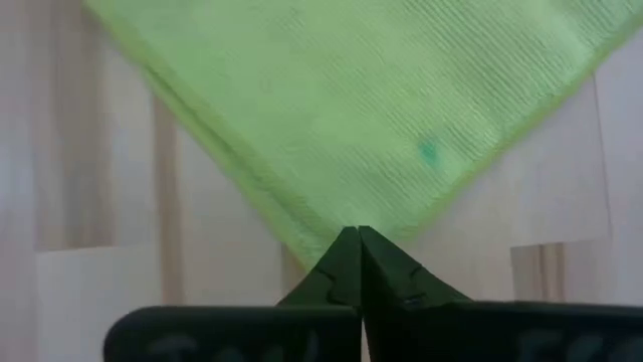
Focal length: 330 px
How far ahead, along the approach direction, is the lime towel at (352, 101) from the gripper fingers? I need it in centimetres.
3.0

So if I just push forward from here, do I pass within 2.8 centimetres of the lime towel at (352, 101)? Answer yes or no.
No.

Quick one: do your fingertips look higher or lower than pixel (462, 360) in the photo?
Higher.

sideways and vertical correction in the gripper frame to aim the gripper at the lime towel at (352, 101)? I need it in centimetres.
0.1 to the right and 4.1 up

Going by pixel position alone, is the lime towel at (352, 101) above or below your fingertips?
Above.

